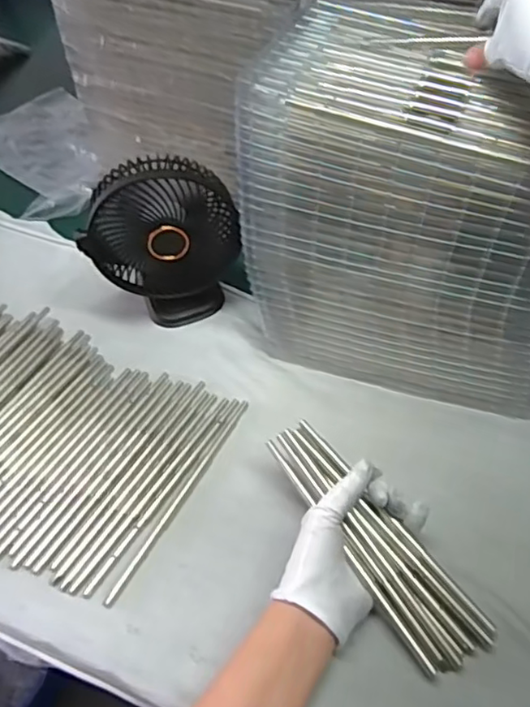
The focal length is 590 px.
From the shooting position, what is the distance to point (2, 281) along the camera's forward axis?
75.7 cm

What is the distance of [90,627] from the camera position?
47.9 centimetres

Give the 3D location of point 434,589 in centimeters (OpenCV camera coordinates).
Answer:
(12.9, 17.8, 43.5)

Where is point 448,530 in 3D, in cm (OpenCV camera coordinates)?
(15.7, 15.1, 49.1)

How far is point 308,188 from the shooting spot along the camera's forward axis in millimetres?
463

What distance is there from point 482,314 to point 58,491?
40.5cm

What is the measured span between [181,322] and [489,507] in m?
0.385

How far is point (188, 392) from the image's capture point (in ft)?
2.030

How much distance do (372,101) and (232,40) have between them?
23.9cm

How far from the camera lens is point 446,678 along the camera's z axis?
41.7cm

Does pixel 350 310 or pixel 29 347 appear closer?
pixel 350 310

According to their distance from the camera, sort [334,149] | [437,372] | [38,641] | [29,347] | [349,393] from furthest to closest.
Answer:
[29,347], [349,393], [437,372], [38,641], [334,149]

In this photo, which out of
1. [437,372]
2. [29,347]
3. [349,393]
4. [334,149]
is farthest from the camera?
[29,347]

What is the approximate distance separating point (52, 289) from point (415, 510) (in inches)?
20.13

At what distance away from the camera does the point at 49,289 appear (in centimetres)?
74.2

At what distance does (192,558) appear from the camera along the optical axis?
1.657 feet

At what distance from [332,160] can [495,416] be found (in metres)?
0.296

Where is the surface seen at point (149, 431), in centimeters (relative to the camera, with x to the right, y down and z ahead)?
(-10.9, 7.5, 58.9)

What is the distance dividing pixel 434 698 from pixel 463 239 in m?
0.334

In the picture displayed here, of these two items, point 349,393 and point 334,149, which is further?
point 349,393

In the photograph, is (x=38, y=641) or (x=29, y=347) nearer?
(x=38, y=641)

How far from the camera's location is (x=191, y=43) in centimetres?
61.5

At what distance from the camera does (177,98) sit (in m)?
0.668
